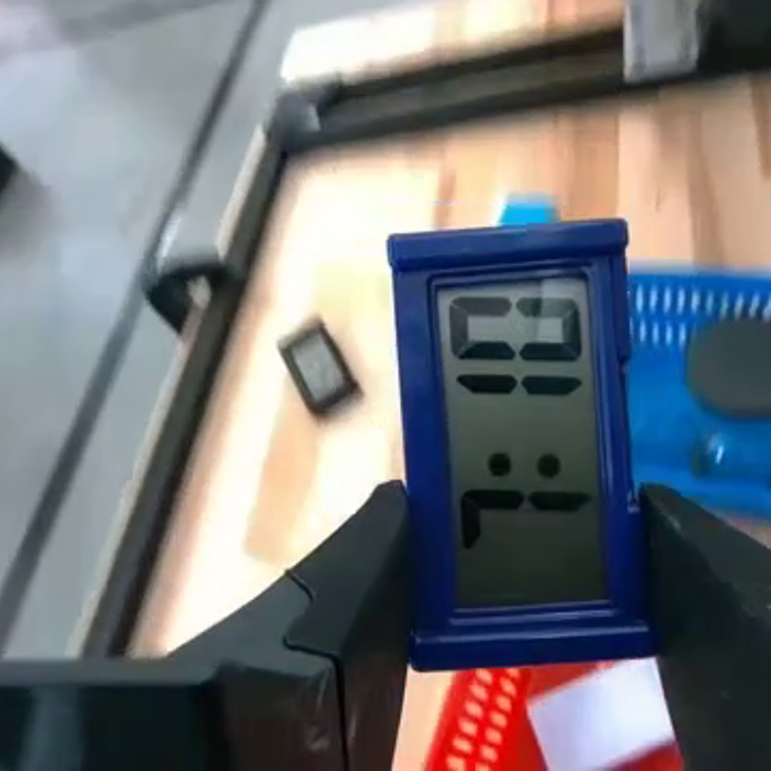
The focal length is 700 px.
- Guess how far the blue tray is from the lens. Measure in meters. Digits only.
= 0.349
- What would a ruler say the grey digit display seen at (517, 371) is, lengthwise? Measure in meters. Digits only.
= 0.045
- Depth-wise, the grey digit display seen at (517, 371) or the red slotted plastic basket: which comes first?
= grey digit display
